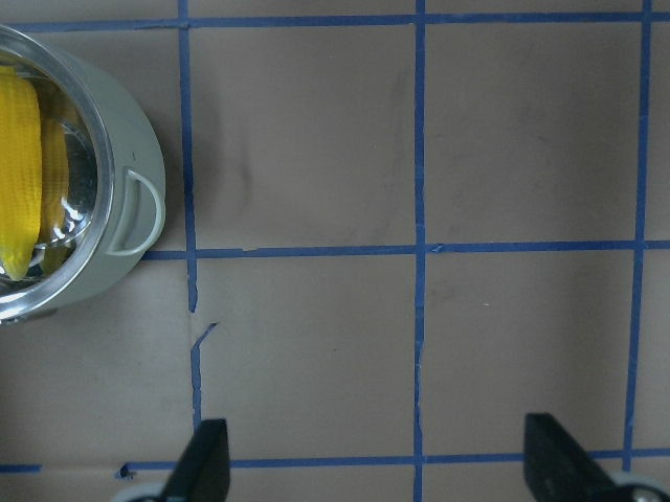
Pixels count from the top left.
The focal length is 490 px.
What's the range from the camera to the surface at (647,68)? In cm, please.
It's 50.2 cm away.

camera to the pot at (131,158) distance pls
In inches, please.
Looks like 15.8 in.

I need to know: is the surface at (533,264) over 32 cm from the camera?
Yes.

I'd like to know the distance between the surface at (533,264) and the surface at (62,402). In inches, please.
Just about 21.0 in.

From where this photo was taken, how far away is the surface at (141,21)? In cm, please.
About 49.1 cm.

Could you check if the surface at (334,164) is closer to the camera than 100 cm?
Yes.

